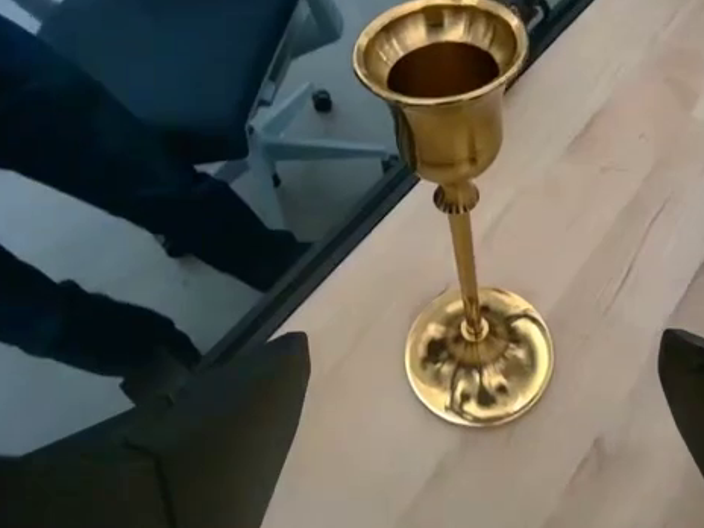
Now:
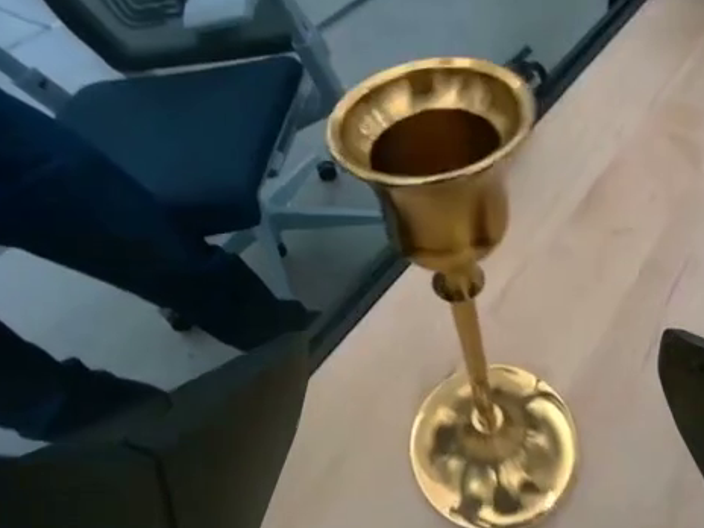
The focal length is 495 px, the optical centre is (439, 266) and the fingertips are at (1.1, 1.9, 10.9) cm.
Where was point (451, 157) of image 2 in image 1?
[456, 84]
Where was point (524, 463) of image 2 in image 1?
[502, 369]
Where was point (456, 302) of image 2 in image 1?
[454, 213]
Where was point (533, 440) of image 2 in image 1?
[513, 352]
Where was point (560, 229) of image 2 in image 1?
[553, 165]
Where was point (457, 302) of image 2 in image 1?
[454, 214]
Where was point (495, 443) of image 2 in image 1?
[480, 349]
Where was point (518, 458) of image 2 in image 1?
[498, 365]
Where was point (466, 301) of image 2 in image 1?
[462, 214]
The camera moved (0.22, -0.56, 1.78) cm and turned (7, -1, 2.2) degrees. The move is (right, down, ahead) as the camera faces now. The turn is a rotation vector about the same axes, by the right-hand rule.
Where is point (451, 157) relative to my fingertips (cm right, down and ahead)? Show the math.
In image 1: (456, 84)
Lens distortion: small
With the camera's turn undone = (456, 84) rotated by (-7, 1, -2.2) degrees = (458, 149)
Parallax in y = 149 - 157 = -8 px, too small to triangulate
Depth by eye: about 9.3 cm
Right of the camera = (x - centre x) * depth / focal length = (451 - 439) * 9.3 / 495 = 0.2 cm
Down from the camera = (y - centre y) * depth / focal length = (157 - 266) * 9.3 / 495 = -2.0 cm
From the fingertips = (right, down, depth) - fingertips = (0.2, -2.0, 9.3) - (1.1, 1.9, 10.9) = (-0.9, -3.9, -1.6) cm
Between the fingers? no
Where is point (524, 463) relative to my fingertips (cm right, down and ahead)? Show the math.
In image 1: (502, 369)
Lens distortion: small
With the camera's turn undone = (502, 369) rotated by (-7, 1, -2.2) degrees = (518, 432)
Parallax in y = 432 - 463 = -31 px
Pixels from centre = 432 - 266 = 166 px
Depth = (focal length * move down - pixels from centre * move ahead) / parallax = (495 * (-0.56) - 166 * 1.78) / (-31) = (-277.2 - 295.48) / (-31) = -572.68 / (-31) = 18.5 cm
Right of the camera = (x - centre x) * depth / focal length = (524 - 439) * 18.5 / 495 = 3.2 cm
Down from the camera = (y - centre y) * depth / focal length = (463 - 266) * 18.5 / 495 = 7.4 cm
From the fingertips = (right, down, depth) - fingertips = (3.2, 7.4, 18.5) - (1.1, 1.9, 10.9) = (2.1, 5.5, 7.6) cm
Between the fingers? no
